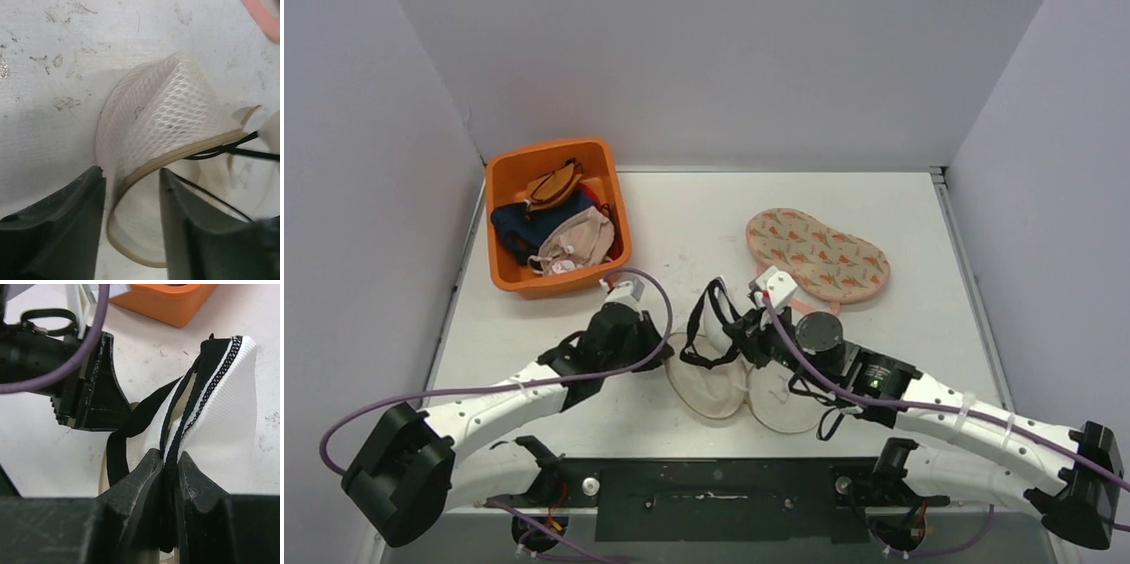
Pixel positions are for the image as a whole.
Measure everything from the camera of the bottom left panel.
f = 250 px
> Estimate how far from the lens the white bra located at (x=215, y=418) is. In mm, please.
133 millimeters or so.
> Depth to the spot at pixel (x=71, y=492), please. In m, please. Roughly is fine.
The depth is 0.38 meters.
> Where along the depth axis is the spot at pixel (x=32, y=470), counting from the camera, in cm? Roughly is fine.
40 centimeters from the camera.
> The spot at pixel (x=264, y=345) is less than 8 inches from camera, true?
no
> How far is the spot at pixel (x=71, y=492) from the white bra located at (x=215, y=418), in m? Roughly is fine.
Approximately 0.30 meters.
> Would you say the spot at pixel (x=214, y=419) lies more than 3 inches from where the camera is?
yes
